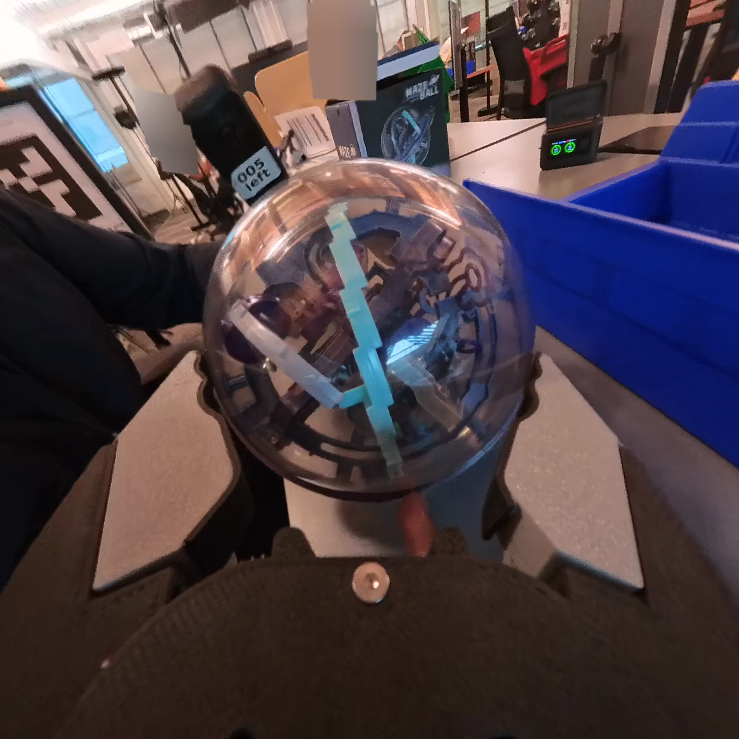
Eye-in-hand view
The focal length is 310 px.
1. How far from the camera would you say the surface at (417,193) is, in m? Return JSON.
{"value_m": 0.12}
2. For the log: distance between the surface at (221,309) and the surface at (417,193), in m? Return JSON.
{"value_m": 0.08}
3. What distance separates the surface at (437,149) from the camera, in m? Return JSON.
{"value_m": 0.58}
4. which one is more distant the surface at (674,265) or the surface at (640,540)
Return JSON.
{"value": "surface at (674,265)"}
5. Find the distance between the surface at (75,18) and the camera. Give it in m. Return JSON.
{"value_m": 4.42}
